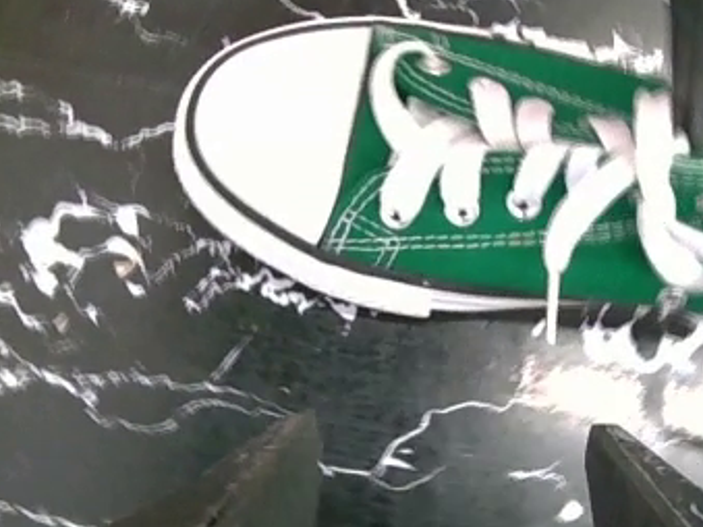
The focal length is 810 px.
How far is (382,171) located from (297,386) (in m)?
0.080

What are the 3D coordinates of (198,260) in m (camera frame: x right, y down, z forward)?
(-0.050, 0.000, 0.282)

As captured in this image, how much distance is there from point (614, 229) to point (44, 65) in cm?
21.0

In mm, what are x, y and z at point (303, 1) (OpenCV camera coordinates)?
(-16, -92, 301)

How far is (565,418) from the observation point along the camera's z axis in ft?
0.820

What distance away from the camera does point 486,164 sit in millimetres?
222

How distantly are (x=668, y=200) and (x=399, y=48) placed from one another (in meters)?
0.089

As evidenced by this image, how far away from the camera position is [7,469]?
10.74 inches

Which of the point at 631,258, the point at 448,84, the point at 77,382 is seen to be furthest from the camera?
the point at 77,382

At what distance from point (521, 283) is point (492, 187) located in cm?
2.9

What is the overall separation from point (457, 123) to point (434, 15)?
0.258 ft

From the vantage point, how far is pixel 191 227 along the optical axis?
0.285m

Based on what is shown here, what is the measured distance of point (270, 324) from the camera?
0.893ft

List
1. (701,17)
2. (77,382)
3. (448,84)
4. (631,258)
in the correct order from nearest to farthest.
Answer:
(701,17)
(631,258)
(448,84)
(77,382)

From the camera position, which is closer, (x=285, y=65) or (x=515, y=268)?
(x=515, y=268)

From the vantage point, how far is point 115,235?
0.946ft

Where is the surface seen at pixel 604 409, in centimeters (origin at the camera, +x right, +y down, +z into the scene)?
(8.1, 4.7, 24.9)

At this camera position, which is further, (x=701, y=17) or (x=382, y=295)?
(x=382, y=295)

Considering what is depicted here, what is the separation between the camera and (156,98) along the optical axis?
0.299 m

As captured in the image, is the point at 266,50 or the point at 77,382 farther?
the point at 77,382

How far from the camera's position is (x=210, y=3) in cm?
30.6

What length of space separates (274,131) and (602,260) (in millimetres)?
101

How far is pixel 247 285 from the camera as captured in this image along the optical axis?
0.909 feet
